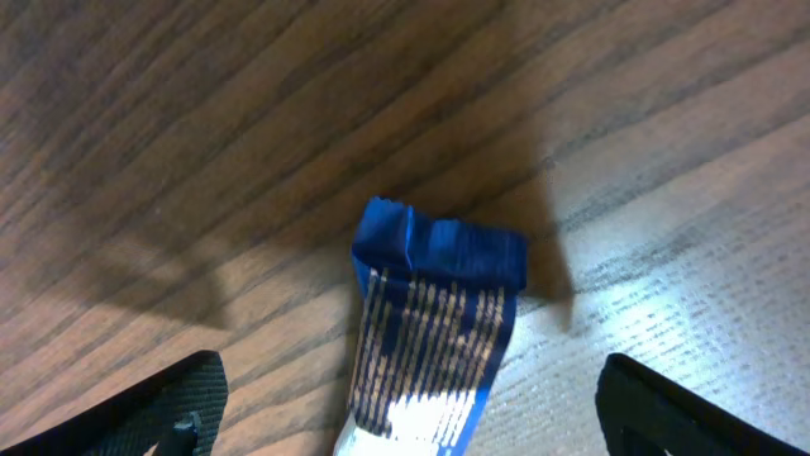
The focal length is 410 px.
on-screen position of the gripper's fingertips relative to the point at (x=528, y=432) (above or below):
Above
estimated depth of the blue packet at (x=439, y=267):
0.086 meters
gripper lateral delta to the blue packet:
Right 0.008 meters
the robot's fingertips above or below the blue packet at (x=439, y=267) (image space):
Below
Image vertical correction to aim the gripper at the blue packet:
Up
